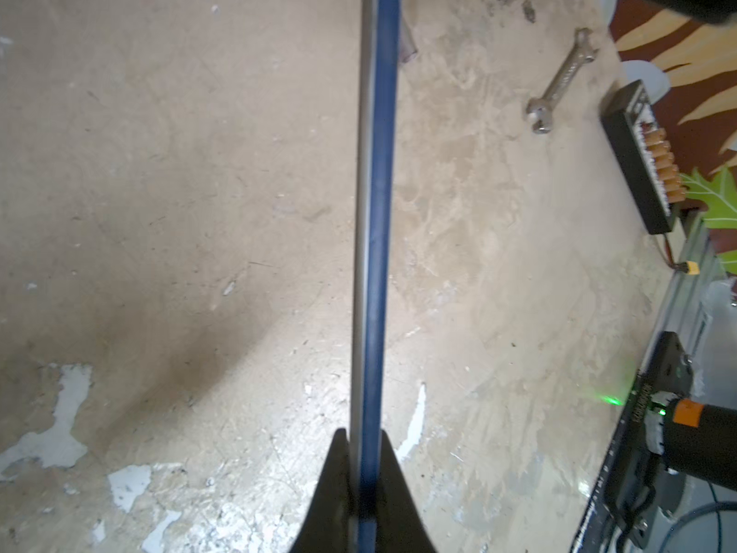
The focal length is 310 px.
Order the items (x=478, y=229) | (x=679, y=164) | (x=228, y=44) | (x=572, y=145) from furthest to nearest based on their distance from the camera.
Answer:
1. (x=679, y=164)
2. (x=572, y=145)
3. (x=478, y=229)
4. (x=228, y=44)

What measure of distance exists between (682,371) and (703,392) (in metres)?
0.077

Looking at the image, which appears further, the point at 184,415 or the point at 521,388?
the point at 521,388

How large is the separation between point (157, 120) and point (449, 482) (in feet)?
0.781

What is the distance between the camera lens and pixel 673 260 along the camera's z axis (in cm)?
39.0

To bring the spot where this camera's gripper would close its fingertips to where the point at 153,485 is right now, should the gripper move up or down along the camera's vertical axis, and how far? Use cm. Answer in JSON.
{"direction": "down", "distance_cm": 2.8}

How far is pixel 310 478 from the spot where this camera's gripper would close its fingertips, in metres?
0.075

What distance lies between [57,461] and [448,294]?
0.643ft

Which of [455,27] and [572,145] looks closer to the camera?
[455,27]

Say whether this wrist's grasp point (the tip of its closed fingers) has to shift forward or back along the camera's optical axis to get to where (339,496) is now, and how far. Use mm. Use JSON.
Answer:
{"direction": "back", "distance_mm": 26}

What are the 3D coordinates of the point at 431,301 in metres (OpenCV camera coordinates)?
(0.039, 0.015, 0.196)

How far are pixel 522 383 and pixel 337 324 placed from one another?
0.515 ft

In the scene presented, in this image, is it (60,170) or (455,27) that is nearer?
(60,170)

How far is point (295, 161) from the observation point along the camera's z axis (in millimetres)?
157

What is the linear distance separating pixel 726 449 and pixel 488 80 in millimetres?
344

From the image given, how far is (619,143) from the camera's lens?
323mm

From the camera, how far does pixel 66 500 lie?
107 mm

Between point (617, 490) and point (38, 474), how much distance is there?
389 mm

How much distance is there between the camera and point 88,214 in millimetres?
114

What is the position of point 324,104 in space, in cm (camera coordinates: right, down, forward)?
(-2.4, -8.7, 16.7)

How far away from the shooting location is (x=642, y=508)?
290mm

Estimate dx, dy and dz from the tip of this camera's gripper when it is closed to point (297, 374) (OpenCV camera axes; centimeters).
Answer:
(-3.2, -0.4, 5.5)

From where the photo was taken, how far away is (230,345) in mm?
137

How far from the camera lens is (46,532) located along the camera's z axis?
0.104 m

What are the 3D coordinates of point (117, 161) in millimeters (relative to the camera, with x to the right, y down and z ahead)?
(-100, -43, 120)

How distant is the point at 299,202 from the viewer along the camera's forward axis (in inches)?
6.17

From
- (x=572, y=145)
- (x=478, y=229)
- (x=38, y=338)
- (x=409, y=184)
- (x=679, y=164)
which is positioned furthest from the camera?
(x=679, y=164)
